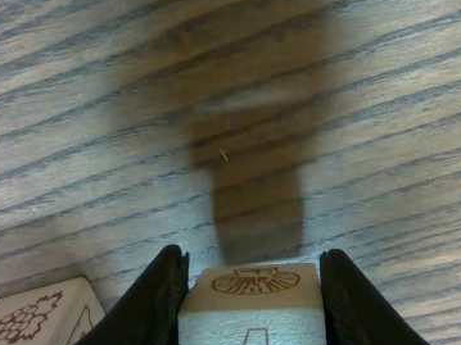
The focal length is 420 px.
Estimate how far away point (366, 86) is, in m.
0.11
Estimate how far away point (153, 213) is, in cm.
11.9
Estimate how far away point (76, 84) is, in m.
0.11
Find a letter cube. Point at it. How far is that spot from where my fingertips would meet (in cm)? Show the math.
Where the fingertips would meet: at (266, 269), depth ≈ 9.5 cm
Letter cube: at (248, 302), depth ≈ 7.9 cm
Ahead = object depth - fingertip depth = 7.9 - 9.5 = -1.6 cm
Right of the fingertips ≈ -0.3 cm
Down from the fingertips ≈ 0.1 cm
Straight-line distance = √(ahead² + right² + down²) = √((-1.6)² + (-0.3)² + 0.1²) = 1.6 cm
